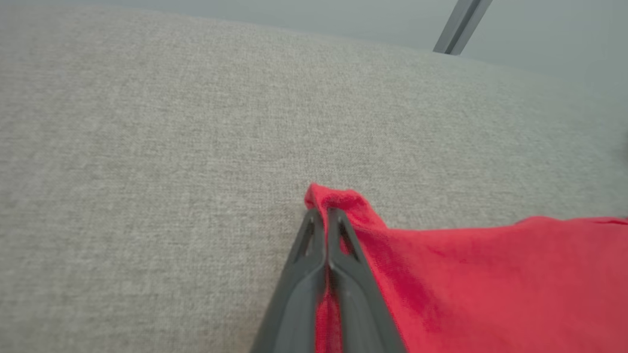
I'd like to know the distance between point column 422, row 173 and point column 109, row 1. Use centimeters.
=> ~55 cm
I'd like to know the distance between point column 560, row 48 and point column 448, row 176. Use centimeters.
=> ~69 cm
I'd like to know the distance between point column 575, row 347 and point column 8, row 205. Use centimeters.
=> ~20 cm
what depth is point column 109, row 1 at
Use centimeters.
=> ~45 cm
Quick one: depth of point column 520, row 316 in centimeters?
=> ~10 cm
